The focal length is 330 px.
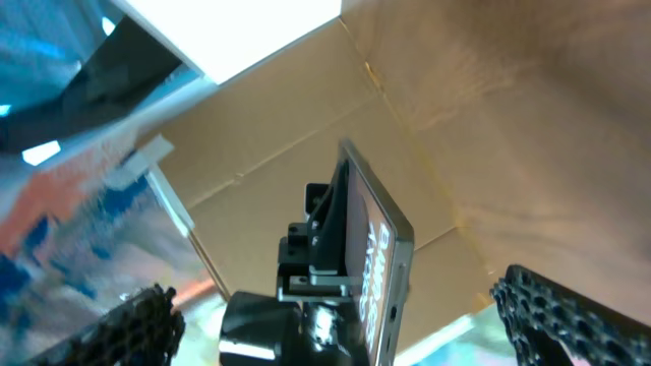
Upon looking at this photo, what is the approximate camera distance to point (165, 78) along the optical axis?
0.765 m

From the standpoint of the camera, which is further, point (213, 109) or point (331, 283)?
point (213, 109)

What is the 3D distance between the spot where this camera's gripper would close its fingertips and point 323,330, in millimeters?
191

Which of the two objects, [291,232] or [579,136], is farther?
[579,136]

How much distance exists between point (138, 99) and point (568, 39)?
32.16 inches

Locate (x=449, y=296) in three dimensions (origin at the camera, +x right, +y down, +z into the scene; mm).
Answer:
(314, 285, 814)

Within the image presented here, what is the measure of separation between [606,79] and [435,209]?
566 millimetres

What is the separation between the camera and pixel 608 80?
0.867 feet

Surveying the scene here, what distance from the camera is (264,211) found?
78.5cm

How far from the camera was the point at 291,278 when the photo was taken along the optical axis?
10.11 inches

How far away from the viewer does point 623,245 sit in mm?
347

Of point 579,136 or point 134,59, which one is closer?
point 579,136

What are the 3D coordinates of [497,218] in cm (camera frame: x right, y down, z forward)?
(31.8, 6.7, 59.6)

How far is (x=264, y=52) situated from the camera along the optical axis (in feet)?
2.645

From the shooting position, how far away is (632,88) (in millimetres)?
251

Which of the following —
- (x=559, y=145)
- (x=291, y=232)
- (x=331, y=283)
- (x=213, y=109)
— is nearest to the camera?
(x=331, y=283)

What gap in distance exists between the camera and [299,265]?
0.867 ft

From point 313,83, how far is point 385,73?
0.177m

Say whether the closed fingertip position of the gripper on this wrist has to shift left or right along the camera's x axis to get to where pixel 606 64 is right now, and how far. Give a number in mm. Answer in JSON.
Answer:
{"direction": "right", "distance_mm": 225}

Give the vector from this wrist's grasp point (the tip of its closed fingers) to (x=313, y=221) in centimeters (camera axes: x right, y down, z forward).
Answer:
(-0.7, -0.3, 17.4)

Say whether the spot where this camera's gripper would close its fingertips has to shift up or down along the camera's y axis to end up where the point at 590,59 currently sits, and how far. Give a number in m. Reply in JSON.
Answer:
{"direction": "up", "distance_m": 0.135}

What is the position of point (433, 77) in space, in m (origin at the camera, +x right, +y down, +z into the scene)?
(0.181, -0.169, 0.536)

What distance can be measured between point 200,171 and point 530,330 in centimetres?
78.2

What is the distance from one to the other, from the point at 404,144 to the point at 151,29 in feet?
1.891

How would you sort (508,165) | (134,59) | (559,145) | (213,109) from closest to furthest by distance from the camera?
(559,145), (508,165), (134,59), (213,109)

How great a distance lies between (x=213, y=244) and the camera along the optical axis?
2.541 feet

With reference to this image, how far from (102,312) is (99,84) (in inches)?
20.19
